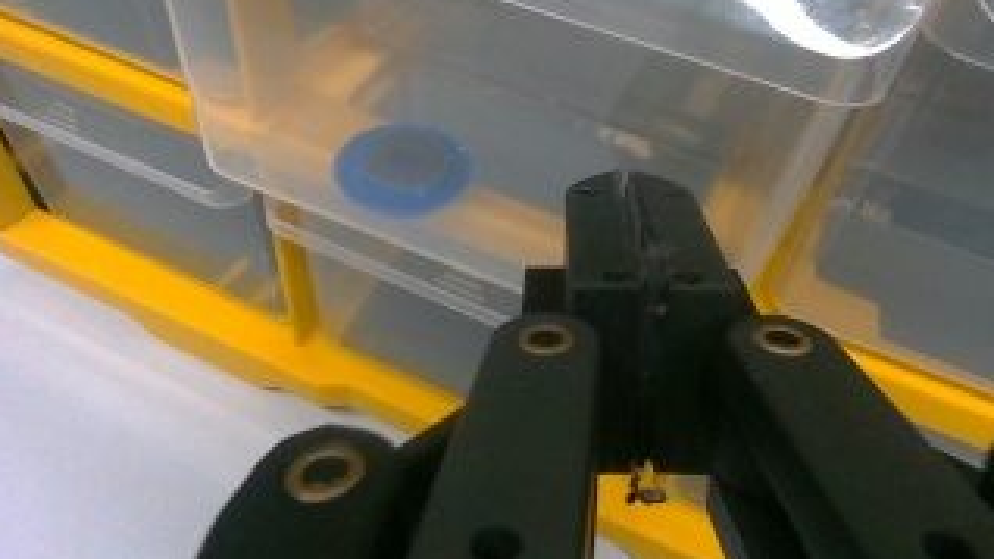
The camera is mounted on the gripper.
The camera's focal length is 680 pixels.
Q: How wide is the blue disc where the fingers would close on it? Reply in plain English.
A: 0.021 m, roughly.
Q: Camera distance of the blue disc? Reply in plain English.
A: That's 0.156 m.
